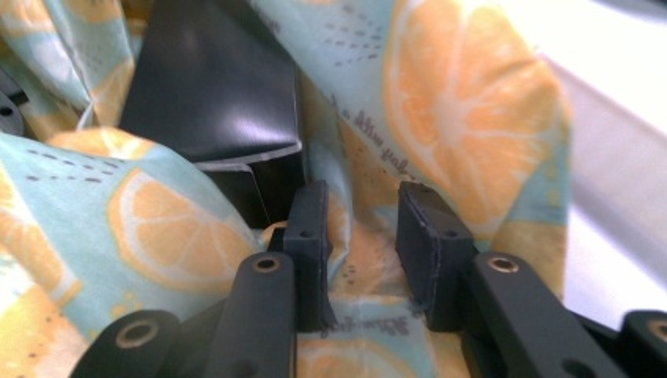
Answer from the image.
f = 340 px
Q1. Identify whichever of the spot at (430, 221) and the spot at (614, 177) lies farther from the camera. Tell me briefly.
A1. The spot at (614, 177), I'd say.

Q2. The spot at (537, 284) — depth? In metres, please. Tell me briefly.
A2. Around 0.063m.

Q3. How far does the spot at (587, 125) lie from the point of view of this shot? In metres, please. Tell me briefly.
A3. About 0.151m from the camera.

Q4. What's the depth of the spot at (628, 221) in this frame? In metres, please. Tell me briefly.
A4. Approximately 0.128m.

